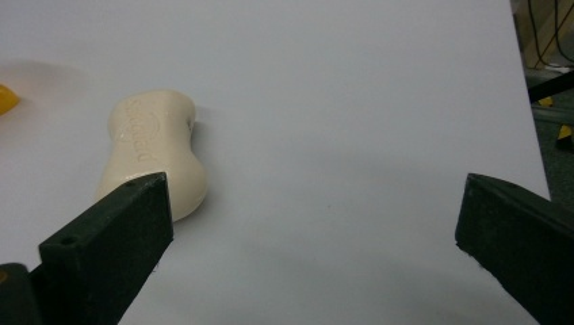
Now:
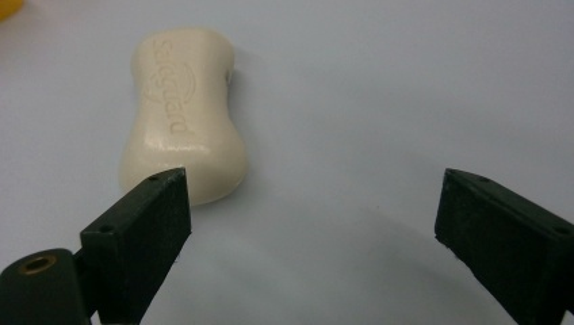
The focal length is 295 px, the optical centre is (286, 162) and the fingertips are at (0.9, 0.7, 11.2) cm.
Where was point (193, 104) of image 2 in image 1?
[157, 139]
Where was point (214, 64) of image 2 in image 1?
[176, 112]
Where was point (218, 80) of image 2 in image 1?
[180, 123]
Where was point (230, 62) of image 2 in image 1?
[192, 112]
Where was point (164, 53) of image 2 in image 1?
[134, 108]
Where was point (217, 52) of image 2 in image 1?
[179, 103]
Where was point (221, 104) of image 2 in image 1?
[182, 140]
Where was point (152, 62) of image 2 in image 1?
[124, 116]
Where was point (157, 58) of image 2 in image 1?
[128, 113]
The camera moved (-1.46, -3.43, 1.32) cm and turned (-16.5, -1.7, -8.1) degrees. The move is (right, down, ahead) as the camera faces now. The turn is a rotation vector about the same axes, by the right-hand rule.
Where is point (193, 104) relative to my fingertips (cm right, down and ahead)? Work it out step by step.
In image 1: (157, 139)
Lens distortion: small
Corrected for the turn = (157, 139) rotated by (16.5, 1.7, 8.1) degrees = (169, 31)
Parallax in y = 31 - 104 = -73 px
Pixels from centre = 31 - 162 = -131 px
Depth = (focal length × move down - pixels from centre × move ahead) / parallax = (295 × (-3.43) - (-131) × 1.32) / (-73) = (-1011.85 - (-172.92)) / (-73) = -838.93 / (-73) = 11.5 cm
Right of the camera = (x - centre x) × depth / focal length = (193 - 286) × 11.5 / 295 = -3.6 cm
Down from the camera = (y - centre y) × depth / focal length = (104 - 162) × 11.5 / 295 = -2.3 cm
From the fingertips = (right, down, depth) - fingertips = (-3.6, -2.3, 11.5) - (0.9, 0.7, 11.2) = (-4.5, -3.0, 0.3) cm
Would closing now pinch that exact spot? no
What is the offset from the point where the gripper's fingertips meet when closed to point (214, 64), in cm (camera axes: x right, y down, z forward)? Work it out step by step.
In image 1: (176, 112)
Lens distortion: small
Corrected for the turn = (176, 112) rotated by (16.5, 1.7, 8.1) degrees = (190, 2)
Parallax in y = 2 - 64 = -62 px
Pixels from centre = 2 - 162 = -160 px
Depth = (focal length × move down - pixels from centre × move ahead) / parallax = (295 × (-3.43) - (-160) × 1.32) / (-62) = (-1011.85 - (-211.2)) / (-62) = -800.65 / (-62) = 12.9 cm
Right of the camera = (x - centre x) × depth / focal length = (214 - 286) × 12.9 / 295 = -3.1 cm
Down from the camera = (y - centre y) × depth / focal length = (64 - 162) × 12.9 / 295 = -4.3 cm
From the fingertips = (right, down, depth) - fingertips = (-3.1, -4.3, 12.9) - (0.9, 0.7, 11.2) = (-4.0, -5.0, 1.7) cm
Would closing now pinch that exact spot? no
